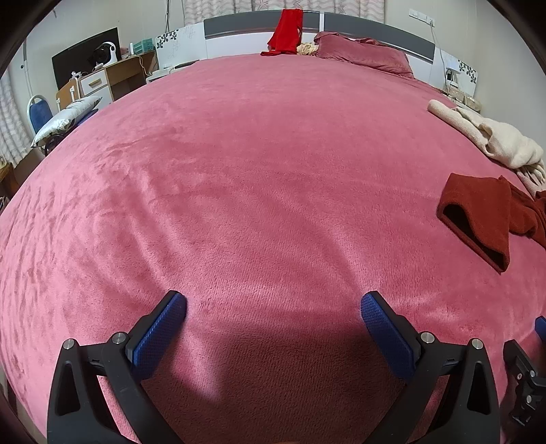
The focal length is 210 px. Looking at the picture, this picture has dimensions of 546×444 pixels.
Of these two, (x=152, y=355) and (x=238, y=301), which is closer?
(x=152, y=355)

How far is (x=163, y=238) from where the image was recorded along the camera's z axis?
113mm

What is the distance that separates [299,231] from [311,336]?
0.057 meters

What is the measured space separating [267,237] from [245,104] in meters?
0.225

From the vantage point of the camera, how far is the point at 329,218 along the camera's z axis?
0.121 meters

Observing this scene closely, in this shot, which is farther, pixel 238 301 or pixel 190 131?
pixel 190 131

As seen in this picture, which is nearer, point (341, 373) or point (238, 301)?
point (341, 373)

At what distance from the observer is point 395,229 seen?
115 mm

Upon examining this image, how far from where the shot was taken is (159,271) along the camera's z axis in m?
0.100

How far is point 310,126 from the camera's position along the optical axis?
7.87 inches

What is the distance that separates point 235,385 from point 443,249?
0.470 ft

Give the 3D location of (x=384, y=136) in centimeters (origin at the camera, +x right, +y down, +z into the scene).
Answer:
(12.6, -10.2, 19.4)

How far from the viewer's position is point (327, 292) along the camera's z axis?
9.3 cm

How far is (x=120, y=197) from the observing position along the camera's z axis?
13.9 centimetres

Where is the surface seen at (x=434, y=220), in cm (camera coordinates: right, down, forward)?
(11.8, -0.5, 11.9)

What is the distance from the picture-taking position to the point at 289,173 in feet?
0.485

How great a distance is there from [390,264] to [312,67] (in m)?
0.701

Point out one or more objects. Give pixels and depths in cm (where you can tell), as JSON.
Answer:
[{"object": "pink bedspread", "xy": [256, 177], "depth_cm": 14.5}, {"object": "dark red garment", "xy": [478, 211]}, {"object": "cream garment", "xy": [494, 139]}]
